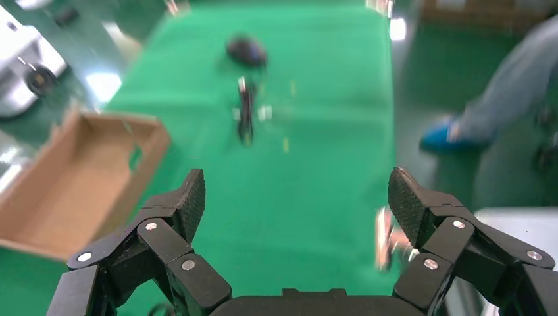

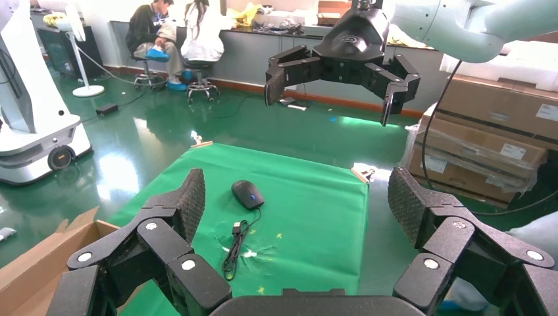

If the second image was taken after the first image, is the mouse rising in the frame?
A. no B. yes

A

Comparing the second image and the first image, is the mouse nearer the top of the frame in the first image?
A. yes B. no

A

